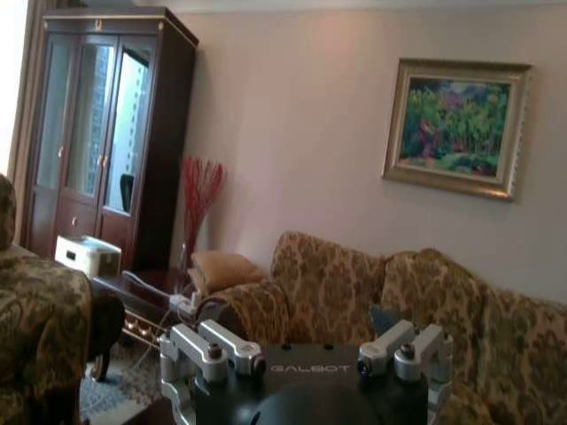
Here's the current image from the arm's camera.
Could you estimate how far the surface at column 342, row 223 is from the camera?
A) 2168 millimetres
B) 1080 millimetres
A
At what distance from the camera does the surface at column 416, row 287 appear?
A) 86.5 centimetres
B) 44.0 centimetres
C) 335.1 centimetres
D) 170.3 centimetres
D
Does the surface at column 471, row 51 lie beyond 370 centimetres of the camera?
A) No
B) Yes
A
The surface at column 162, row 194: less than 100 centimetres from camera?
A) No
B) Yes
A
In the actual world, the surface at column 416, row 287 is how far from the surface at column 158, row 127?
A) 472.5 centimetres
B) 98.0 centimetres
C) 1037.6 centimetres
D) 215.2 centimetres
D
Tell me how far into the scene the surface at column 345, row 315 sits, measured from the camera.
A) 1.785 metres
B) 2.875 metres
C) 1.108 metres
A
